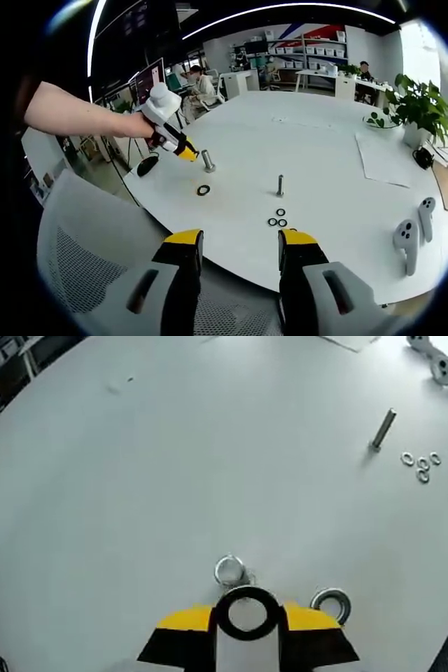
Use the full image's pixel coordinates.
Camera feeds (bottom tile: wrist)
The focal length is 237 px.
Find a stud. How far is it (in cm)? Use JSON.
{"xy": [230, 570], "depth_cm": 13.7}
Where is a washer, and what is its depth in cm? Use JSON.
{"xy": [247, 613], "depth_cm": 18.4}
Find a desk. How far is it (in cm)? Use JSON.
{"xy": [150, 455], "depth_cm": 26.7}
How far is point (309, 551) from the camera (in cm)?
20.4
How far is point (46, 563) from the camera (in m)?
0.213
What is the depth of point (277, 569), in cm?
19.9
